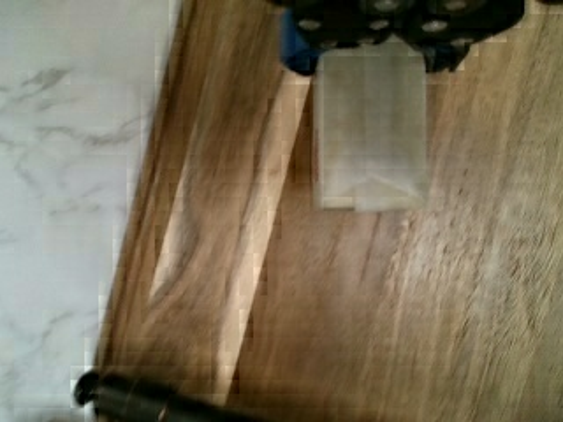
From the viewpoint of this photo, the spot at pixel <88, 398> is 272 millimetres away.
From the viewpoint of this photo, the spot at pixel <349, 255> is 325 millimetres away.
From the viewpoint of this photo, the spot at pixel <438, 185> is 318 millimetres away.
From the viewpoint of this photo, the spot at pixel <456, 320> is 317 millimetres away.
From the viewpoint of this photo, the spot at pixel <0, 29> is 374 millimetres away.
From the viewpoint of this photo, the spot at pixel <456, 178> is 317 millimetres away.
